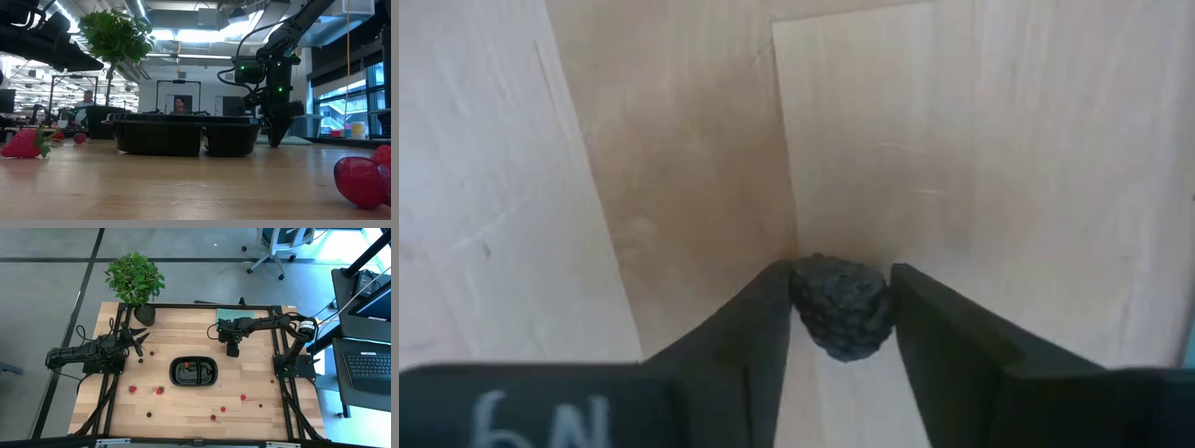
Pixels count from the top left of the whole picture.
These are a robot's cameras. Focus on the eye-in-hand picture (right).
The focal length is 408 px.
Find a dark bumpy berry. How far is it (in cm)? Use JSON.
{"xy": [841, 305], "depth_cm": 9.4}
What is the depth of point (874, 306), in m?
0.095
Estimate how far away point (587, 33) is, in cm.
8.1
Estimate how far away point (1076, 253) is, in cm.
10.9
